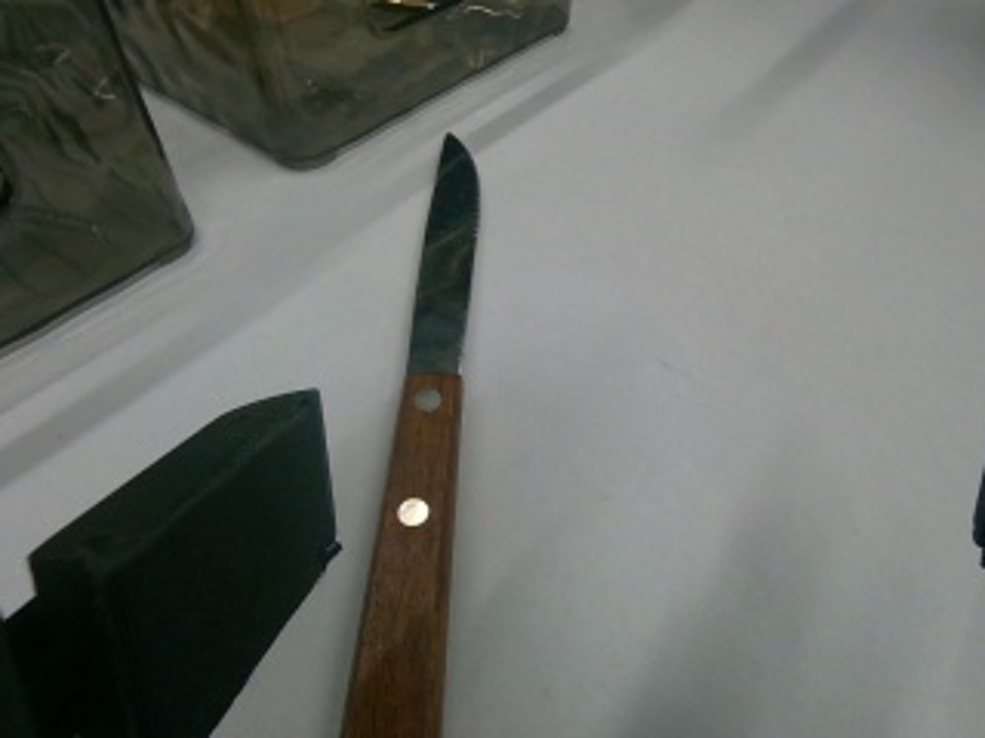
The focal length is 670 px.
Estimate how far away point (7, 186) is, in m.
0.135
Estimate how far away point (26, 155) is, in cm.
13.5
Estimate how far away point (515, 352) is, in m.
0.169
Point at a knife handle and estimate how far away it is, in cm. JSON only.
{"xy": [398, 668], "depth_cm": 11.0}
